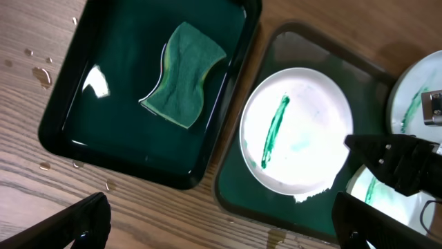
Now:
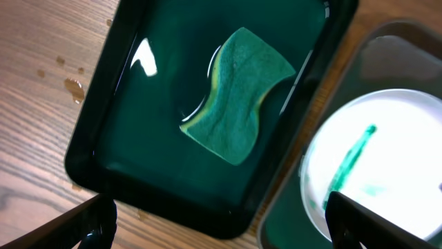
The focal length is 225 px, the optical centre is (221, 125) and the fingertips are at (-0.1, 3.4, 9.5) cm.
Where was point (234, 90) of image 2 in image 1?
[182, 69]
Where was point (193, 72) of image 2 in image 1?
[147, 61]
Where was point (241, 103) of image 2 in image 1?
[188, 78]
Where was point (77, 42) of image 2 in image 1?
[44, 36]
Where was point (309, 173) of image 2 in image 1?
[246, 139]
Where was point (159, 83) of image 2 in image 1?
[120, 69]
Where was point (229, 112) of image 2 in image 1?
[179, 85]
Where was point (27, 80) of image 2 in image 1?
out of view
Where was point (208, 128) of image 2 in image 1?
[163, 98]
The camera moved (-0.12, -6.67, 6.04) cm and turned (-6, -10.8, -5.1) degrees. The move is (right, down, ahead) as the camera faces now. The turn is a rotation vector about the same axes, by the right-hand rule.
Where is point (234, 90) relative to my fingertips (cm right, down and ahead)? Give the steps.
Same point in image 1: (182, 69)
Lens distortion: small
Without the rotation = (182, 69) rotated by (6, 10.8, 5.1) degrees = (230, 43)
Parallax in y = 43 - 90 = -47 px
Pixels from centre = 43 - 125 = -82 px
Depth = (focal length * move down - pixels from centre * move ahead) / parallax = (225 * (-6.67) - (-82) * 6.04) / (-47) = (-1500.75 - (-495.28)) / (-47) = -1005.47 / (-47) = 21.4 cm
Right of the camera = (x - centre x) * depth / focal length = (234 - 221) * 21.4 / 225 = 1.2 cm
Down from the camera = (y - centre y) * depth / focal length = (90 - 125) * 21.4 / 225 = -3.3 cm
From the fingertips = (right, down, depth) - fingertips = (1.2, -3.3, 21.4) - (-0.1, 3.4, 9.5) = (1.3, -6.7, 11.9) cm
Between the fingers? no
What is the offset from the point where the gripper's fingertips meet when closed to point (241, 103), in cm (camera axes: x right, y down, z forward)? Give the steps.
Same point in image 1: (188, 78)
Lens distortion: small
Without the rotation = (188, 78) rotated by (6, 10.8, 5.1) degrees = (236, 52)
Parallax in y = 52 - 103 = -51 px
Pixels from centre = 52 - 125 = -73 px
Depth = (focal length * move down - pixels from centre * move ahead) / parallax = (225 * (-6.67) - (-73) * 6.04) / (-51) = (-1500.75 - (-440.92)) / (-51) = -1059.83 / (-51) = 20.8 cm
Right of the camera = (x - centre x) * depth / focal length = (241 - 221) * 20.8 / 225 = 1.8 cm
Down from the camera = (y - centre y) * depth / focal length = (103 - 125) * 20.8 / 225 = -2.0 cm
From the fingertips = (right, down, depth) - fingertips = (1.8, -2.0, 20.8) - (-0.1, 3.4, 9.5) = (1.9, -5.4, 11.3) cm
Between the fingers? no
